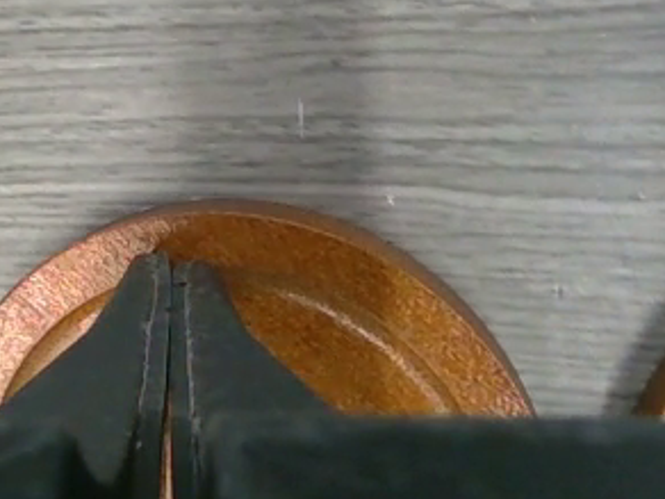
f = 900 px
estimated 3D distance, the spot at pixel (260, 110) to the spot at pixel (584, 199):
5.4 centimetres
depth of the spot at pixel (534, 333):
15.7 centimetres
distance camera to the spot at pixel (584, 199):
15.1 centimetres
estimated depth of the spot at pixel (342, 126):
15.2 centimetres
depth of the spot at pixel (151, 315):
11.2 centimetres
depth reading for the spot at pixel (524, 290):
15.5 centimetres
measured depth of the spot at pixel (449, 242):
15.5 centimetres
sensor-to-spot at pixel (260, 110) distance:
15.3 centimetres
